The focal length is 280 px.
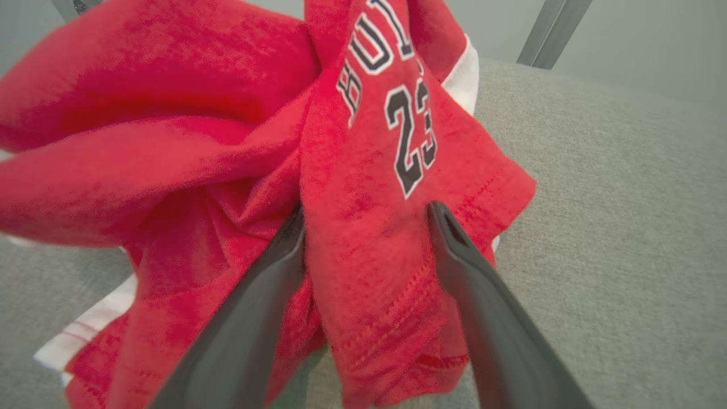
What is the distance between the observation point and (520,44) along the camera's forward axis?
1.731ft

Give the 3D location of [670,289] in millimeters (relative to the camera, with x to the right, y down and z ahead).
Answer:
(156, 49, 131)

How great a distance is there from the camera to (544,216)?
156 millimetres

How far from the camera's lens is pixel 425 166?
0.105m

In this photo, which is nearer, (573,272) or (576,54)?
(573,272)

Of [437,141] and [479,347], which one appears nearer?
[479,347]

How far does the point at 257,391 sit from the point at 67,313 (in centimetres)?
13.0

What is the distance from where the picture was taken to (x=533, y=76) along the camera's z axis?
268 mm

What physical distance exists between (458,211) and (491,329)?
0.181 ft

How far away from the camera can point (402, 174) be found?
0.304 ft

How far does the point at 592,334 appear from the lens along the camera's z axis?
0.117 meters

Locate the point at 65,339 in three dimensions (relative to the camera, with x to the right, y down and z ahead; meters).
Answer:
(-0.128, 0.063, 0.109)

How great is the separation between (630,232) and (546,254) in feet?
0.195

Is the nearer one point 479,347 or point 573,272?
point 479,347

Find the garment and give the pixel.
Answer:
[227, 142]

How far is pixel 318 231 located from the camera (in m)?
0.086

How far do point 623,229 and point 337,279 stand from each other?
17.2 centimetres

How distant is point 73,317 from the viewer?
0.120 m
